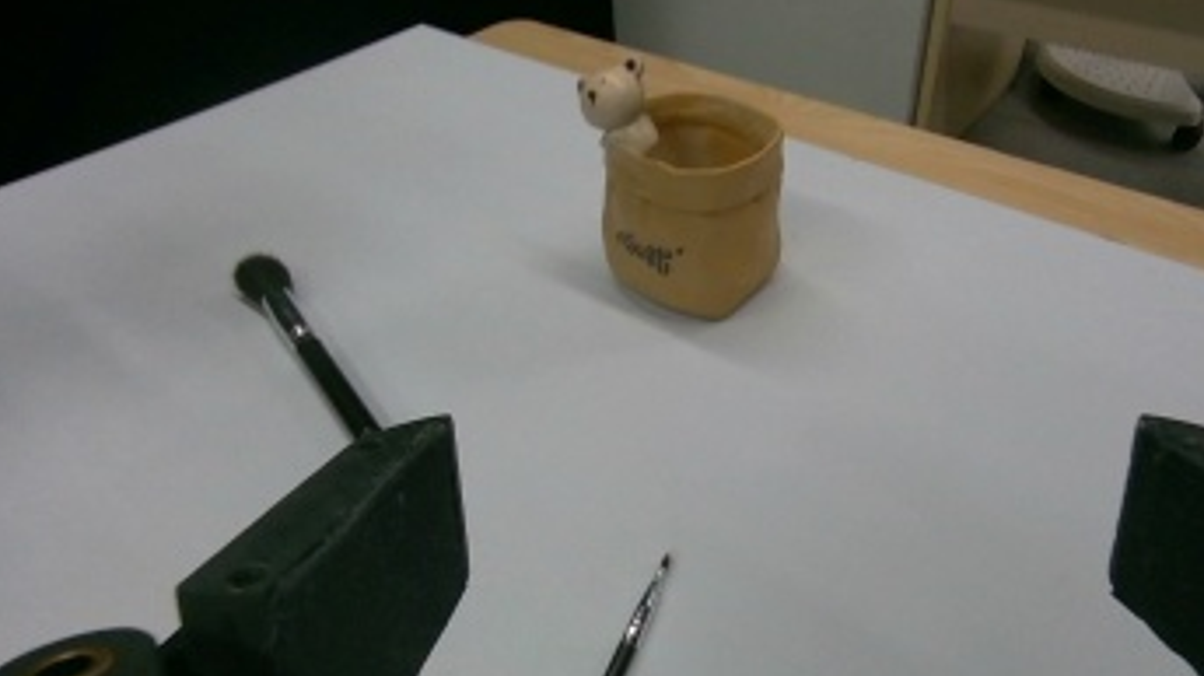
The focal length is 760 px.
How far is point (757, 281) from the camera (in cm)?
35.5
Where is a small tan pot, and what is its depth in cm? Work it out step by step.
Pixel: (691, 239)
Opposite edges: (688, 312), (696, 95)
Apparent span = √((696 - 688)² + (312 - 95)²) = 217 px
True span ≈ 10.1 cm
Distance = focal length · true span / apparent span = 760 · 10.1 / 217 = 35.4 cm
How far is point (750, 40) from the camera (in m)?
1.530
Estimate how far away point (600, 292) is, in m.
0.371
